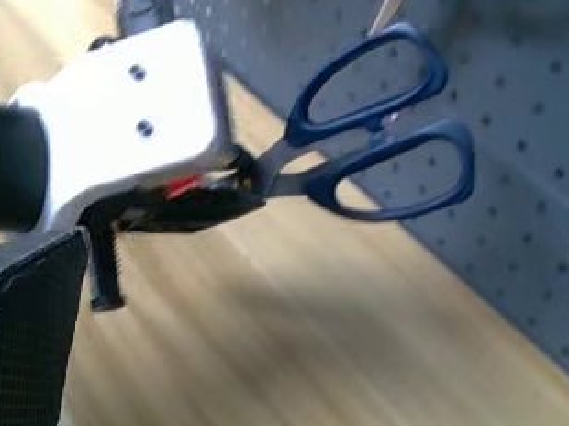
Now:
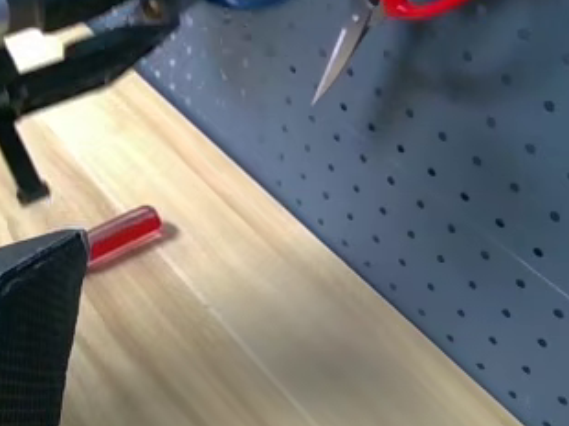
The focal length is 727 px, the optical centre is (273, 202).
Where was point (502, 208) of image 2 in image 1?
[562, 157]
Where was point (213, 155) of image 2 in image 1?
[251, 106]
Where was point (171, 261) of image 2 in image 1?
hidden
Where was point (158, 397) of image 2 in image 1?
[203, 351]
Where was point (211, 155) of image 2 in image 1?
[249, 106]
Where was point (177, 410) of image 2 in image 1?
[222, 364]
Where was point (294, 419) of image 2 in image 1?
[341, 374]
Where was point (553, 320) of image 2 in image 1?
out of view
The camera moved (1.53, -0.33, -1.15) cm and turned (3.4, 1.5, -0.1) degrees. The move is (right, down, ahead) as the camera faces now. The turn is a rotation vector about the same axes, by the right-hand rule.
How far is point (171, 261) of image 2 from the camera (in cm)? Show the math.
In image 1: hidden, so can't triangulate
Depth ≈ 48.7 cm
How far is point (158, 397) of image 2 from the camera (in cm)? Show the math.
In image 1: (203, 351)
Lens distortion: small
Without the rotation = (203, 351) rotated by (-3.4, -1.5, 0.1) degrees = (182, 397)
Shift in x = 182 − 158 = 24 px
Pixels from centre = 182 − 273 = -91 px
Depth = (focal length × move right − pixels from centre × move ahead) ÷ shift = (727 × 1.53 − (-91) × (-1.15)) ÷ 24 = (1112.31 − 104.65) ÷ 24 = 1007.66 ÷ 24 = 42.0 cm
